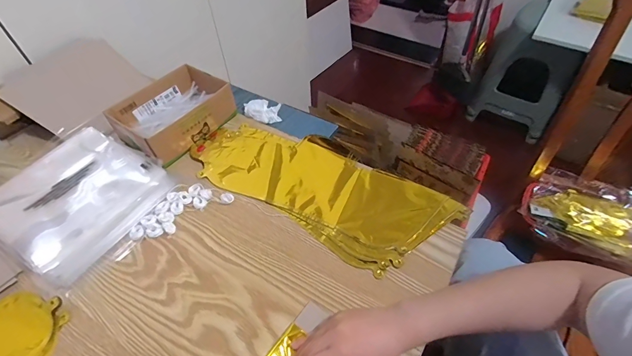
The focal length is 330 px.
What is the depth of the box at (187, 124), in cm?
61.7
